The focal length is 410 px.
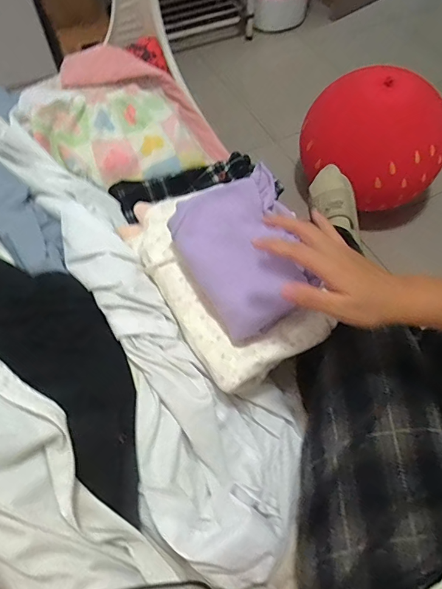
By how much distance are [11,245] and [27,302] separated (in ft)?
0.319

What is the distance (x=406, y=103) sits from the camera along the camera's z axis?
108.4 cm

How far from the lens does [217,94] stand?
6.363 ft

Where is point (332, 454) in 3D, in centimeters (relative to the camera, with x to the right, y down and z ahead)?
(12.2, 17.4, 45.6)

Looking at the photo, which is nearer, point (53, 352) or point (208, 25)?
point (53, 352)

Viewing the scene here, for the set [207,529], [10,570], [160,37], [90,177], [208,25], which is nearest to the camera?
[10,570]

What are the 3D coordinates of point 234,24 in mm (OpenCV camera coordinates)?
(69, -1342, 1988)

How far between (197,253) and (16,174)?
13.04 inches

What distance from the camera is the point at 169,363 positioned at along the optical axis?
0.537m

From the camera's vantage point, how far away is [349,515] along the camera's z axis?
42.3cm

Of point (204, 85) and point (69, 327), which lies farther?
point (204, 85)

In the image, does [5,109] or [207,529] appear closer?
[207,529]

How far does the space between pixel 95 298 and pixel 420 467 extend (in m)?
0.437

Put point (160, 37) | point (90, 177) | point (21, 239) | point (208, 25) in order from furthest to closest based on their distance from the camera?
point (208, 25), point (160, 37), point (90, 177), point (21, 239)

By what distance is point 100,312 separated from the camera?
55.6 centimetres

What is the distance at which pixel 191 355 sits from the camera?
1.803 feet

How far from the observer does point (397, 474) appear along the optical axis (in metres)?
0.426

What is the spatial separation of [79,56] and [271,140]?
89.4 centimetres

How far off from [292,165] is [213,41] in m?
0.894

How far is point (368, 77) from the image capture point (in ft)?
3.605

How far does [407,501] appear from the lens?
0.414m

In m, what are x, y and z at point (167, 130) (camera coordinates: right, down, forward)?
(-0.101, -0.311, 0.771)

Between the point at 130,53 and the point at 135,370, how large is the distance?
699mm
